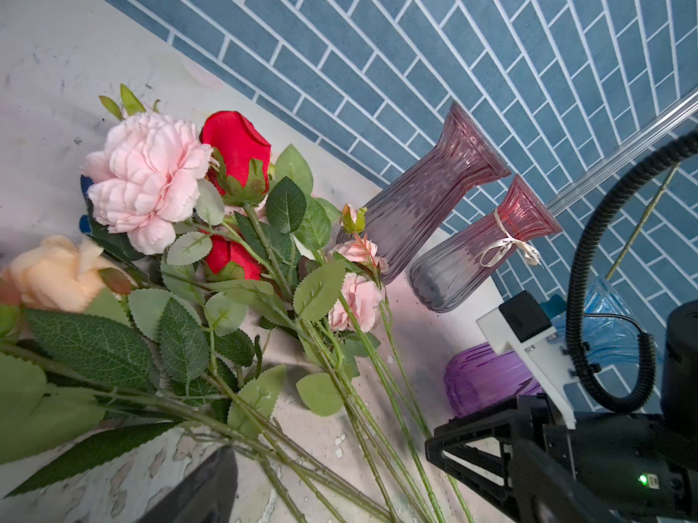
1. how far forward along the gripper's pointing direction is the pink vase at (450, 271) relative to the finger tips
0.360 m ahead.
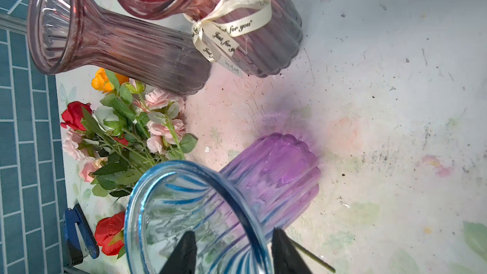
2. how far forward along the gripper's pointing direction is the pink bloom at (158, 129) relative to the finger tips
0.257 m ahead.
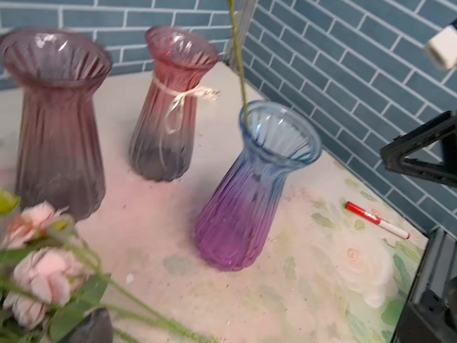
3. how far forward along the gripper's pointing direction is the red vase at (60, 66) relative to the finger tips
0.261 m ahead.
